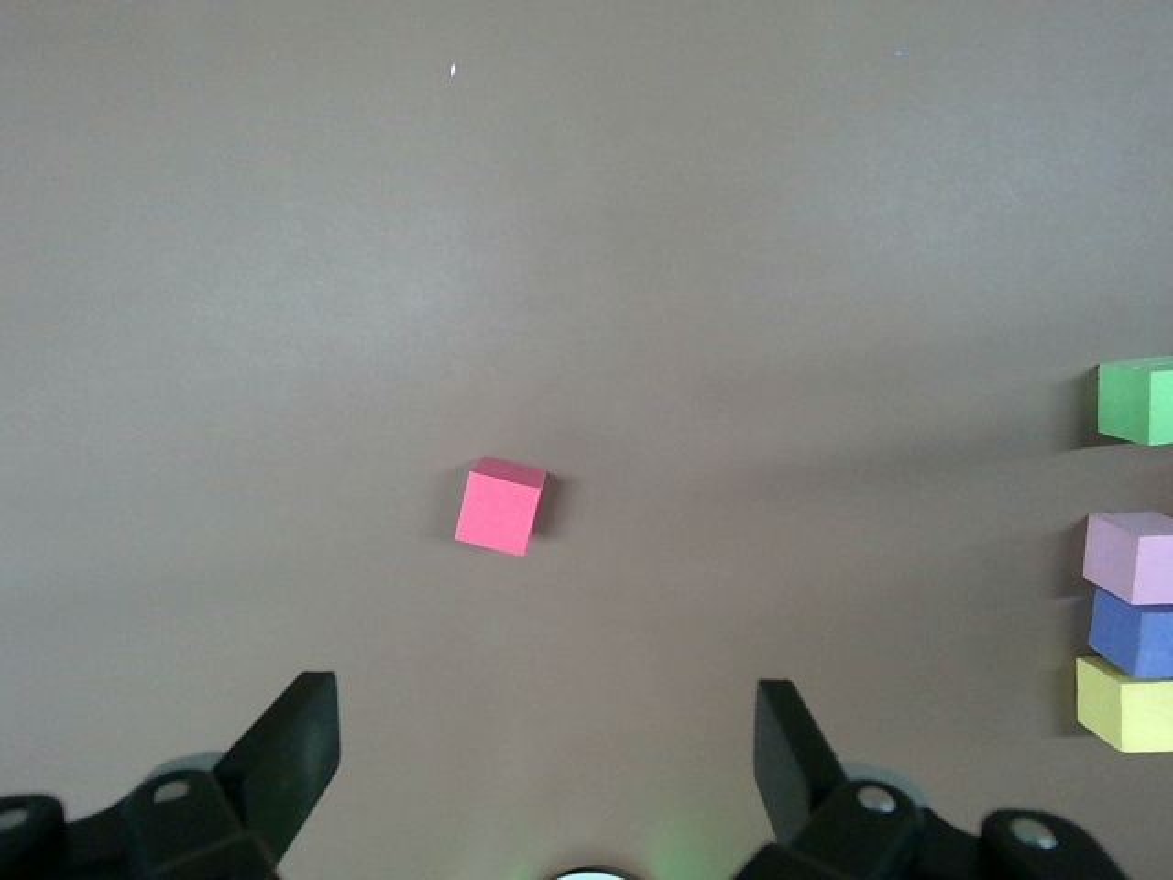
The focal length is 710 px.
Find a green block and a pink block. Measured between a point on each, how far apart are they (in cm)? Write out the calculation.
Green block: at (1133, 385), depth ≈ 56.5 cm
Pink block: at (503, 490), depth ≈ 57.8 cm
Offset in the image plane ≈ 51.4 cm
Depth offset = 57.8 - 56.5 = 1.3 cm
Total distance = √(offset in the image plane² + depth offset²) = √(51.4² + 1.3²) = 51.4 cm
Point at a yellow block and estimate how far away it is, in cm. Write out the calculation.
Location: (1126, 710)
Opposite edges: (1124, 673), (1124, 750)
Apparent size = 750 - 673 = 77 px
Physical size ≈ 6.7 cm
Depth = focal length · physical size / apparent size = 710 · 6.7 / 77 = 61.8 cm
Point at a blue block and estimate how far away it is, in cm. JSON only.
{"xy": [1129, 633], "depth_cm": 60.0}
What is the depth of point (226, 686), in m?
0.680
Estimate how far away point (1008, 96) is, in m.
0.566
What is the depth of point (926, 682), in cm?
66.3
